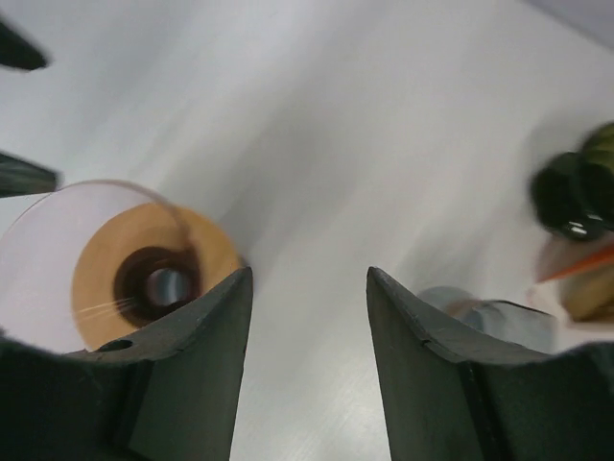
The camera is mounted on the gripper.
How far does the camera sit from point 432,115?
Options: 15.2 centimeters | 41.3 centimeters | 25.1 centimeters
41.3 centimeters

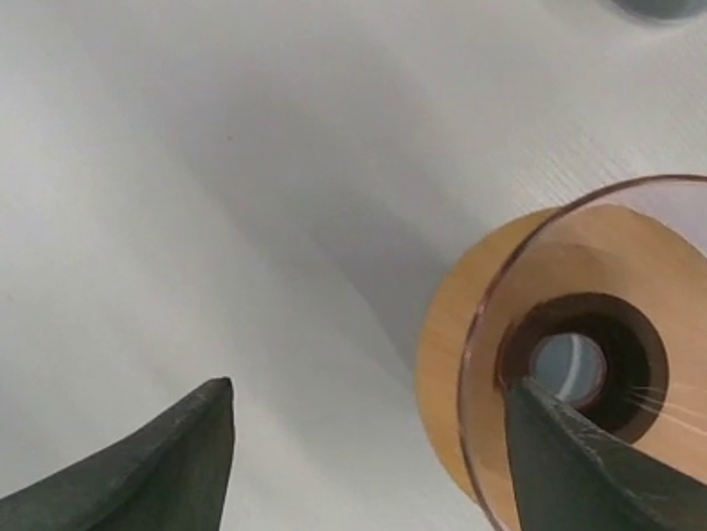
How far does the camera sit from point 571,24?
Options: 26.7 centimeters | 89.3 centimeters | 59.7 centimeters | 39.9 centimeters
39.9 centimeters

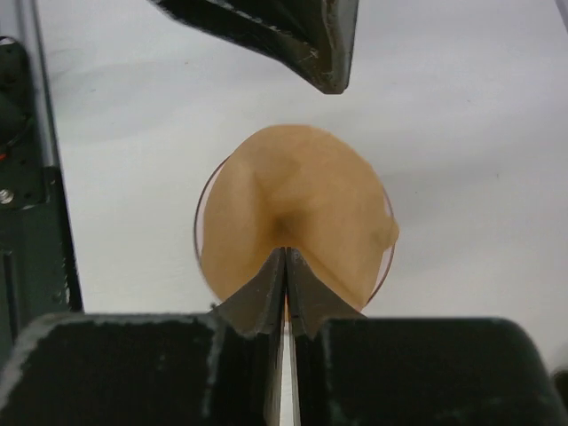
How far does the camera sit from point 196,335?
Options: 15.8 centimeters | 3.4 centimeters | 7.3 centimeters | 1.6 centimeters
3.4 centimeters

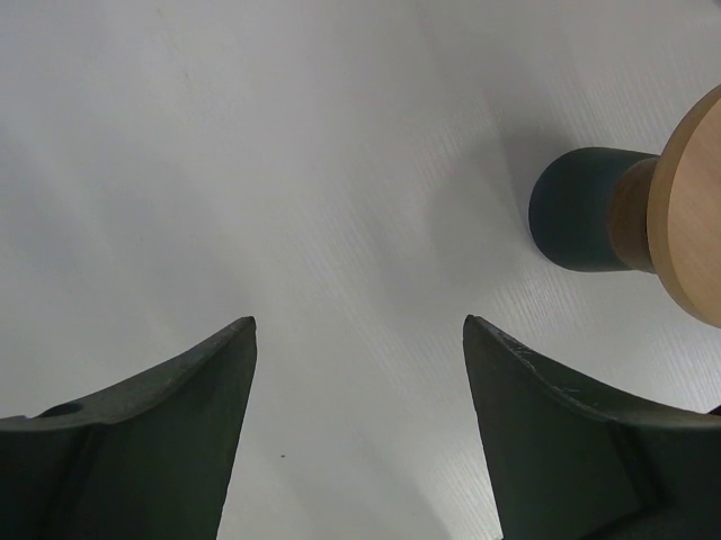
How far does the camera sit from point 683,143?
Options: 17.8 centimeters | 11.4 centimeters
17.8 centimeters

